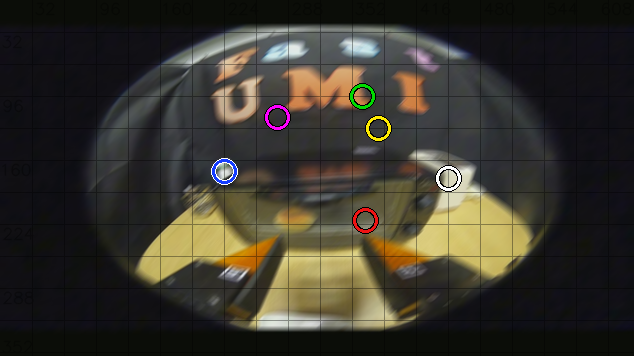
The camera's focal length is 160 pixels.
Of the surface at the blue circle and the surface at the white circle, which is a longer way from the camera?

the surface at the blue circle

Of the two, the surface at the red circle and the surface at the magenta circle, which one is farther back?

the surface at the magenta circle

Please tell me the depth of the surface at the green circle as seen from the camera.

54.3 cm

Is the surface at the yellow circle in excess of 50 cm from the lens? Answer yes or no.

yes

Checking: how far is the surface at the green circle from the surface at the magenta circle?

36.8 cm

